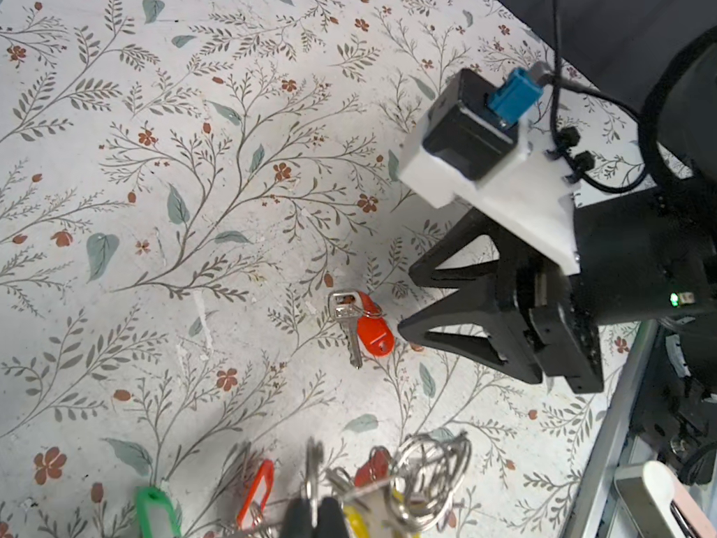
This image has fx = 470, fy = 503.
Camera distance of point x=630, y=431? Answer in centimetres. roughly 40.8 cm
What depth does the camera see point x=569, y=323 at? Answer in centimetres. roughly 22.2 cm
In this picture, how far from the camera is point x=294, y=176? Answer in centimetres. roughly 38.0 cm
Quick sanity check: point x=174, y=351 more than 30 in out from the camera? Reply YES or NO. NO
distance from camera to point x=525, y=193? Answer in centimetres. roughly 22.2 cm
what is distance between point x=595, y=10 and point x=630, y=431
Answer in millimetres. roughly 470 mm
